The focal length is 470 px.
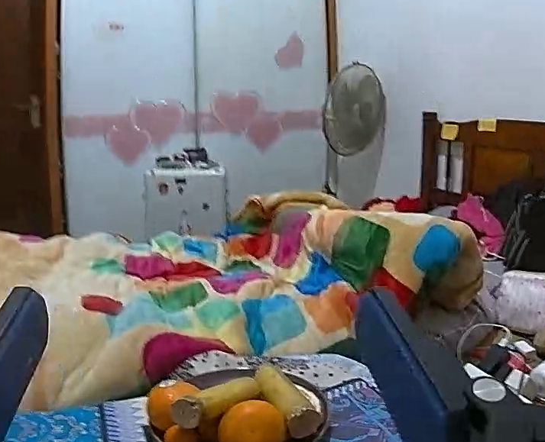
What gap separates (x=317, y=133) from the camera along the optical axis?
101.73 inches

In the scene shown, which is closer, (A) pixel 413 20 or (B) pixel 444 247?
(B) pixel 444 247

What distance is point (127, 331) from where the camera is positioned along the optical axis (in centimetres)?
71.6

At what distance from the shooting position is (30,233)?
2.62 m

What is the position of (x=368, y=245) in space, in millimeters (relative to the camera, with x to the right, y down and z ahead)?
(204, 53, 981)

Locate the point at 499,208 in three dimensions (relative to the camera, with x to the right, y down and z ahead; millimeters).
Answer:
(757, -22, 1433)

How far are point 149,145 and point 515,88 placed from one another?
168.6 centimetres

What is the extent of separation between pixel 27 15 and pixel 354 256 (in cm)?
246.7

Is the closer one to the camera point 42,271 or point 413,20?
point 42,271

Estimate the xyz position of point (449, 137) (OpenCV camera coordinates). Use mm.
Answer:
(724, -321, 1794)

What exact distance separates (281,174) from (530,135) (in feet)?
4.59

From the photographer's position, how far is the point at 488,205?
1.54m

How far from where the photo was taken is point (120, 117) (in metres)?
2.17

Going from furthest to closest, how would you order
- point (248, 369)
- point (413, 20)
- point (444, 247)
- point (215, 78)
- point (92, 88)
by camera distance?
point (215, 78) → point (92, 88) → point (413, 20) → point (444, 247) → point (248, 369)

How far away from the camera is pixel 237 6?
2.27 metres

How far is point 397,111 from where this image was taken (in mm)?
2134

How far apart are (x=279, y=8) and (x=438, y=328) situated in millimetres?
1996

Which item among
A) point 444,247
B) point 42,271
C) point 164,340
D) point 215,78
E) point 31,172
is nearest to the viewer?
point 164,340

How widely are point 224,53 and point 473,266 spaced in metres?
1.79

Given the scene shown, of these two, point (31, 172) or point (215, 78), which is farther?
point (31, 172)

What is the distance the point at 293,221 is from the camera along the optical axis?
121.7cm

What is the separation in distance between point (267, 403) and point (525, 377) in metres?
0.59

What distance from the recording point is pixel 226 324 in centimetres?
82.7
